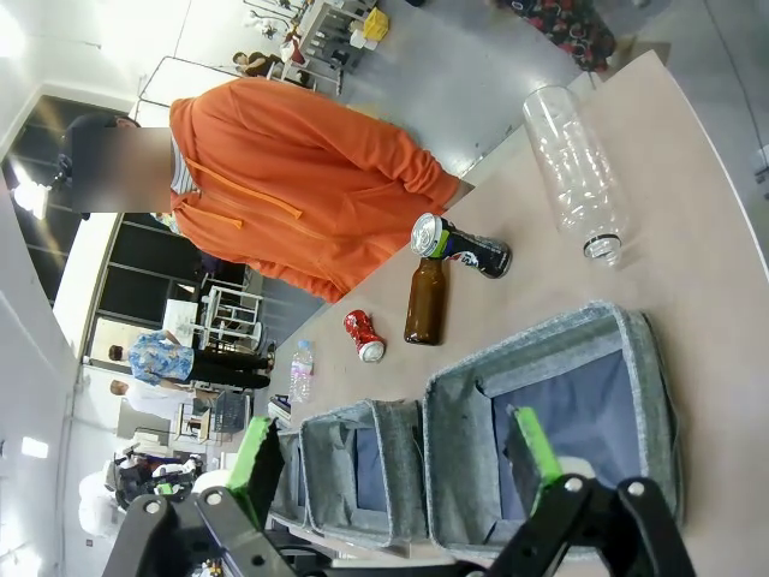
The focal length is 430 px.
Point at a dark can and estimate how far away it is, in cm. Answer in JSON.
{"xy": [436, 239], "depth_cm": 51.7}
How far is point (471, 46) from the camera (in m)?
2.487
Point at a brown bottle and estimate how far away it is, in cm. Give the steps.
Location: (428, 281)
Edges: (410, 299), (443, 304)
Apparent size = √((443 − 410)² + (304 − 299)²) = 33 px
Physical size ≈ 5.3 cm
Distance from the camera = focal length × physical size / apparent size = 430 × 5.3 / 33 = 69.1 cm
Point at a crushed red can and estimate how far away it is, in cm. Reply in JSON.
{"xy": [369, 343], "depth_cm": 81.2}
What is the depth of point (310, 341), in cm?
119.7
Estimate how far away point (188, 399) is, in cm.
476.1
